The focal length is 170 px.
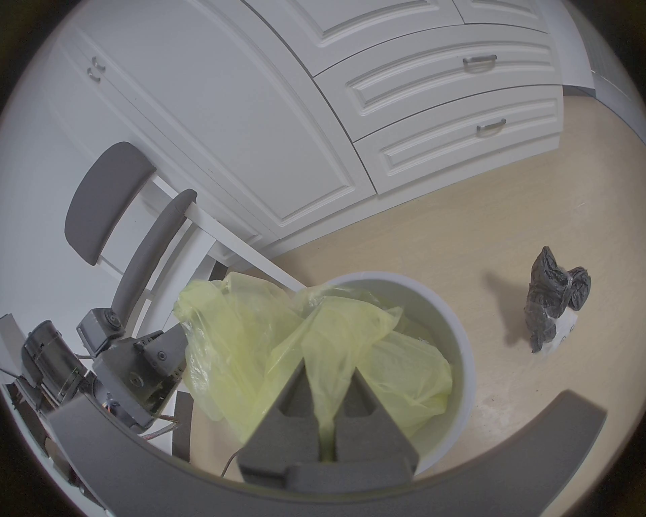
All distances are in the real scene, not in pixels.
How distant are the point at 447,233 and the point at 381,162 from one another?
262 mm

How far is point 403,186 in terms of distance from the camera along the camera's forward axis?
488 mm

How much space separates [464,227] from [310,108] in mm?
486

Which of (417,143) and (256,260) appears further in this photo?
(417,143)

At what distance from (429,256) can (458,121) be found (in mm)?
369

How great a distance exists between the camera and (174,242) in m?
0.23

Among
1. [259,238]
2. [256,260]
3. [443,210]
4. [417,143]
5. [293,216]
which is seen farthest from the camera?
[259,238]

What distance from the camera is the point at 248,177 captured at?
0.47 metres

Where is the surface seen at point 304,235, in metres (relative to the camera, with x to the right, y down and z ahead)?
(-0.073, -0.092, 0.681)

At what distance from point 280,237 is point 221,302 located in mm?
588

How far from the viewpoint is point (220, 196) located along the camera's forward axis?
1.699 feet

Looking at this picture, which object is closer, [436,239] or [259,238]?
[436,239]

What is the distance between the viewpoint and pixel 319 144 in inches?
15.64

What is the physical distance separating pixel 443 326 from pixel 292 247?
2.166 feet

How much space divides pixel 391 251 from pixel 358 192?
0.670 ft

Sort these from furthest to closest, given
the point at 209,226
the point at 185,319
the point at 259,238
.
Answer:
the point at 259,238
the point at 209,226
the point at 185,319

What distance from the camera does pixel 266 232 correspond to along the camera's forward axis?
2.152ft

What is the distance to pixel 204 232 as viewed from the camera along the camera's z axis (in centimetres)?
25.2

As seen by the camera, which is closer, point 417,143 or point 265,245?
point 417,143

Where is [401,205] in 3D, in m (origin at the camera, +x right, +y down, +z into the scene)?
(0.265, -0.180, 0.542)

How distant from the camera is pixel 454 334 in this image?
0.395 ft

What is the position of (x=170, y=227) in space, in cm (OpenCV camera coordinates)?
(-21.6, -4.5, 19.7)

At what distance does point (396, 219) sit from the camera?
524 millimetres
